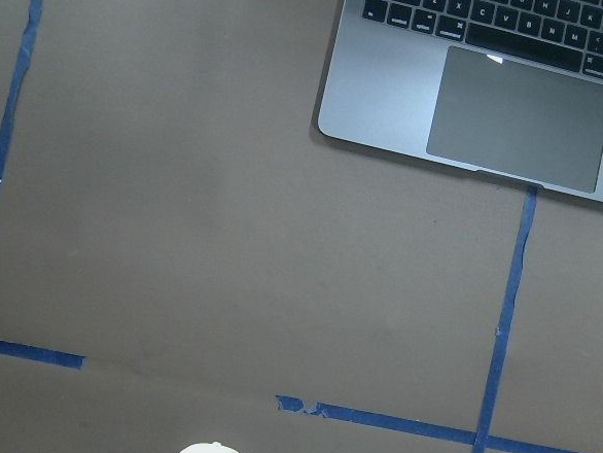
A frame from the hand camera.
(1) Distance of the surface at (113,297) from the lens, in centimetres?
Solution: around 35 centimetres
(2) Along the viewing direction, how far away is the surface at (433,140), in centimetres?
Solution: around 37 centimetres
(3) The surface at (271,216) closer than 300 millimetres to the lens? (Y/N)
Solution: N
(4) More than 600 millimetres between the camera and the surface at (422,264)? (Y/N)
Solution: N
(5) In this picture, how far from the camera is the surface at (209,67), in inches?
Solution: around 14 inches
